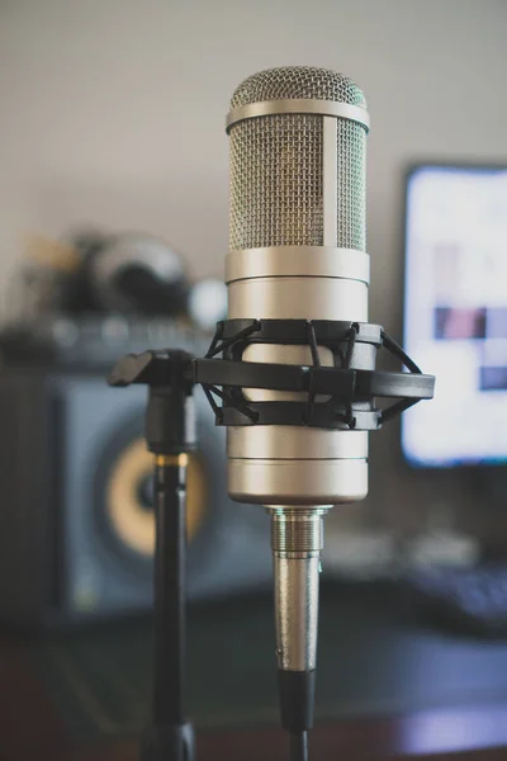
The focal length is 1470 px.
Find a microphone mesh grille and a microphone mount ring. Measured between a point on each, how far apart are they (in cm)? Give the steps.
Microphone mesh grille: pixel (294, 164), depth: about 54.6 cm
Microphone mount ring: pixel (312, 378), depth: about 52.9 cm
Difference across the image: about 8.0 cm
Depth difference = 54.6 - 52.9 = 1.7 cm
Distance = sqrt(difference across the image^2 + depth difference^2) = sqrt(8.0^2 + 1.7^2) = 8.2 cm
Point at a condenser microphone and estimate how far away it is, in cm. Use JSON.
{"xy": [297, 286], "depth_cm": 54.4}
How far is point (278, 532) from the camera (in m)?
0.554
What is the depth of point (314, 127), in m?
0.546
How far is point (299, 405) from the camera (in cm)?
53.6
